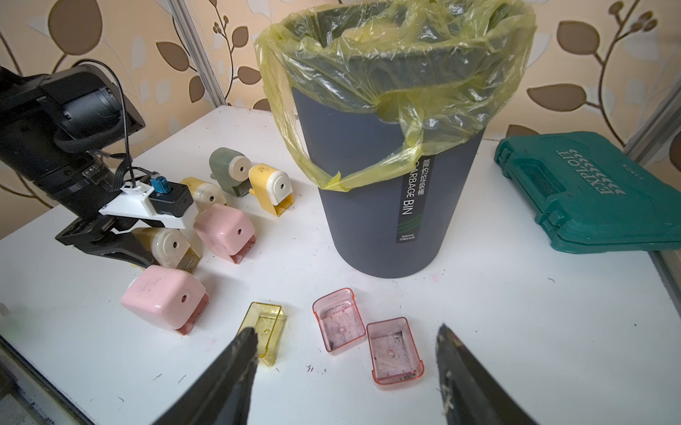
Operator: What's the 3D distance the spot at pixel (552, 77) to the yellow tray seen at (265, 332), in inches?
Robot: Straight line: 26.8 inches.
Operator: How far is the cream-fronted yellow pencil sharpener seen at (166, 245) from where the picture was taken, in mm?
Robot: Close to 341 millimeters.
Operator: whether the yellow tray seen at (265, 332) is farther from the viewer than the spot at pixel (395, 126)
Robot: yes
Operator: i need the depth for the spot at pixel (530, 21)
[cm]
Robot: Estimated at 15.3 centimeters.
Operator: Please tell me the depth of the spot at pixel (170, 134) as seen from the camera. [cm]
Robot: About 77.0 centimeters from the camera.
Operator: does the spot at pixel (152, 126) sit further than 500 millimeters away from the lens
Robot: yes
